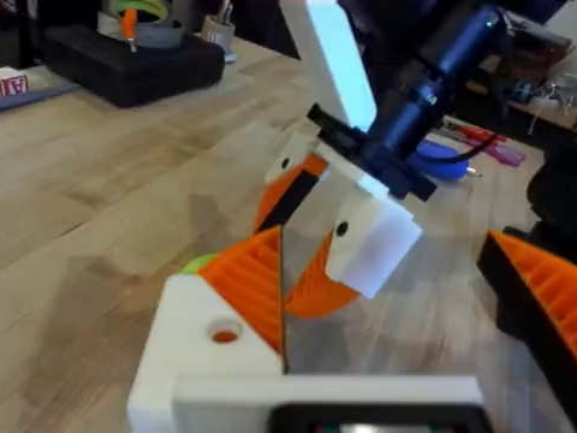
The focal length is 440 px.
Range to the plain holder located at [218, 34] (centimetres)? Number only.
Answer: 81.9
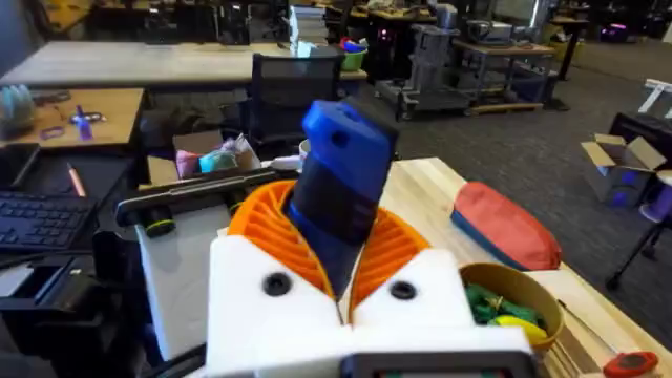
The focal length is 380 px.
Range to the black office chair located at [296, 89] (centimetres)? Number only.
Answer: 189.4
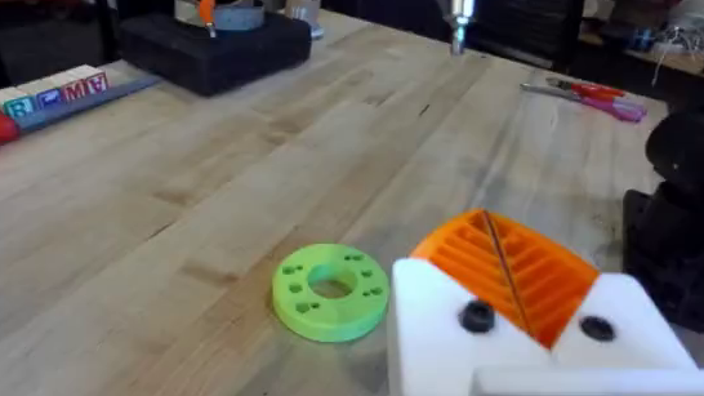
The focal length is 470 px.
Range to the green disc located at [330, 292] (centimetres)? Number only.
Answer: 37.1
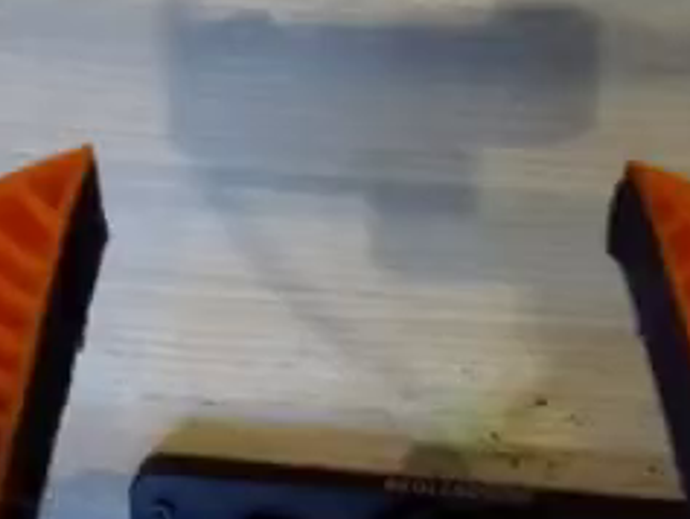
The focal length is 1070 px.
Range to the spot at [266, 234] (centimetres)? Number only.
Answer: 30.1
